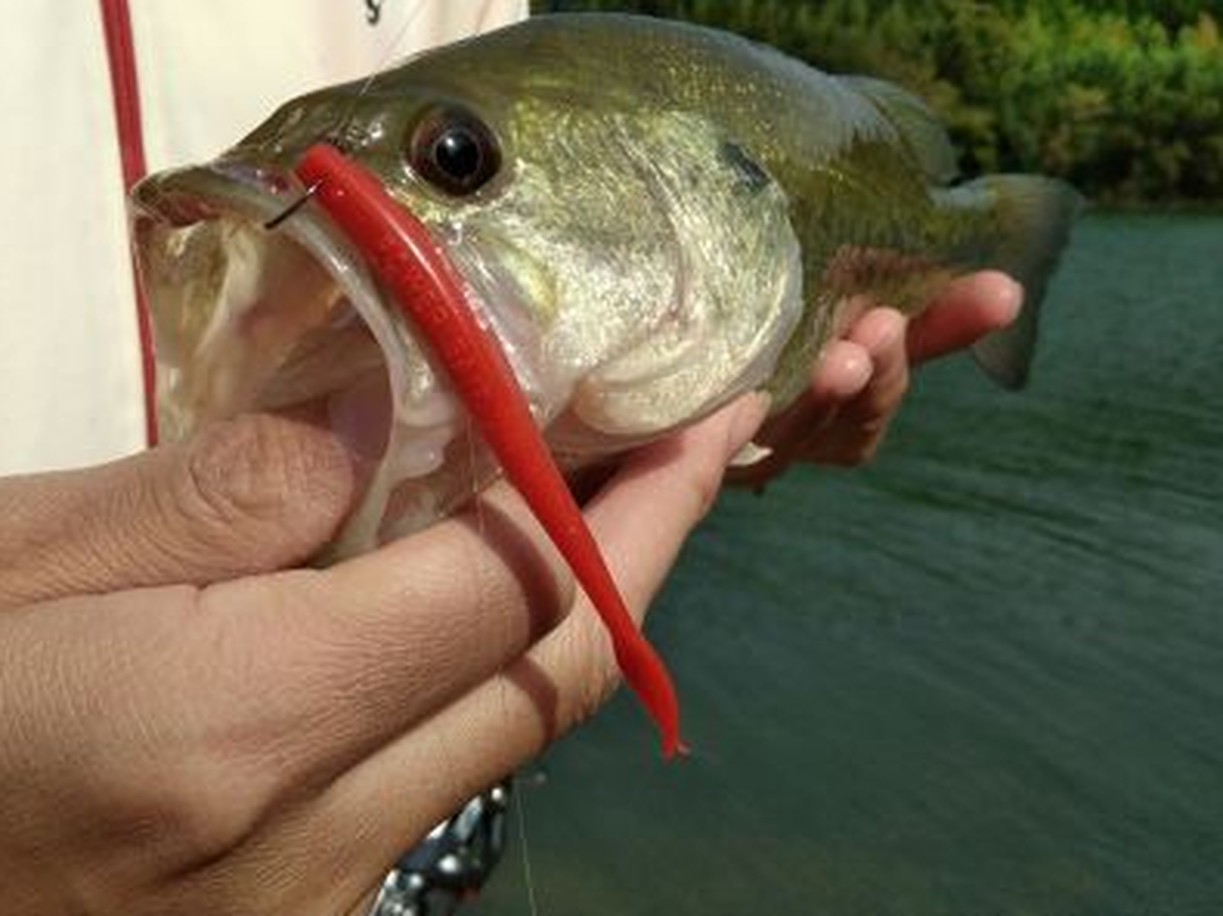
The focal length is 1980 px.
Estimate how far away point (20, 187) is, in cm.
44.9
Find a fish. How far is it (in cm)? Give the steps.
Location: (568, 246)
Edges: (150, 301), (1069, 190)
Apparent size = sqrt((1069 - 150)^2 + (301 - 190)^2) = 926 px
Actual size: about 18.8 cm
Distance from the camera = focal length * actual size / apparent size = 1980 * 18.8 / 926 = 40.2 cm
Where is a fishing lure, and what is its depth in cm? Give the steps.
Location: (484, 397)
Edges: (323, 143), (682, 750)
Apparent size = sqrt((682 - 323)^2 + (750 - 143)^2) = 705 px
Actual size: about 11.9 cm
Distance from the camera = focal length * actual size / apparent size = 1980 * 11.9 / 705 = 33.4 cm
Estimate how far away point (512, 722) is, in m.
0.378
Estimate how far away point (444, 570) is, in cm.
34.1
